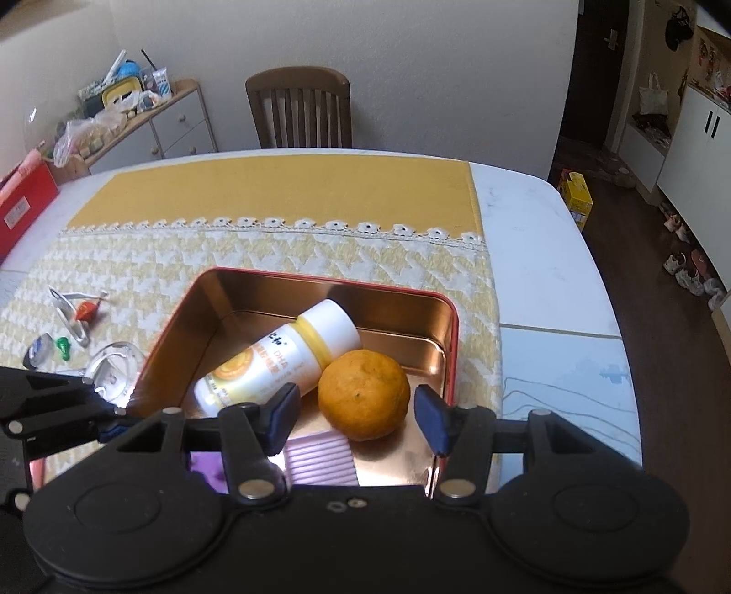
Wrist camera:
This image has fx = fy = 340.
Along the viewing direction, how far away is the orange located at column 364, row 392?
17.3 cm
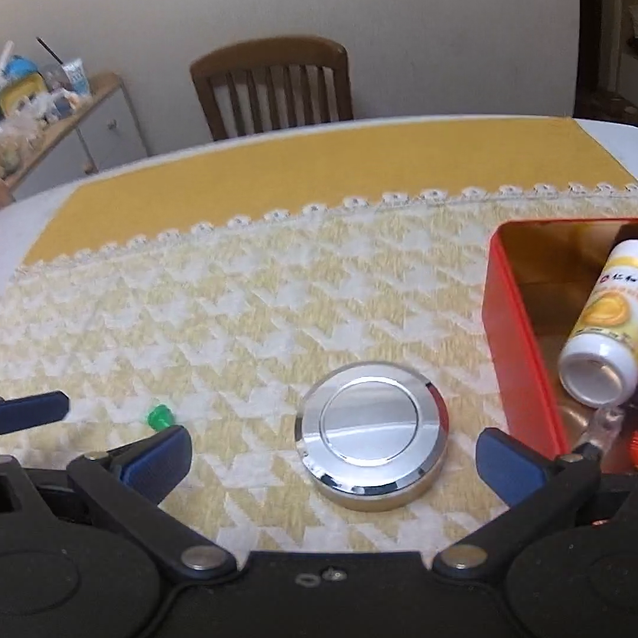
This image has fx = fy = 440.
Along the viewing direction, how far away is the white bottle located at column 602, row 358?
17.9 cm
